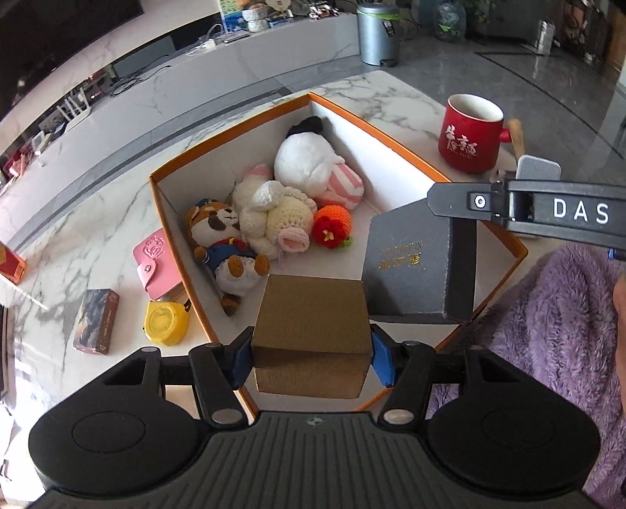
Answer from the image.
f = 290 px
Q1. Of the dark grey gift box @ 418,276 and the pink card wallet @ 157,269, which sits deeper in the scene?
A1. The pink card wallet

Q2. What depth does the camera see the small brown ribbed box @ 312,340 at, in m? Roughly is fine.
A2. 0.12 m

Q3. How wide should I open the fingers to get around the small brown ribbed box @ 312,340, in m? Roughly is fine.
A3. 0.05 m

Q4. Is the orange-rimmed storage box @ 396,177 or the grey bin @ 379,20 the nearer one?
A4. The orange-rimmed storage box

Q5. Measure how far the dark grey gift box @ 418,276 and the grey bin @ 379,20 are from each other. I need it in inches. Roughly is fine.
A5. 68 in

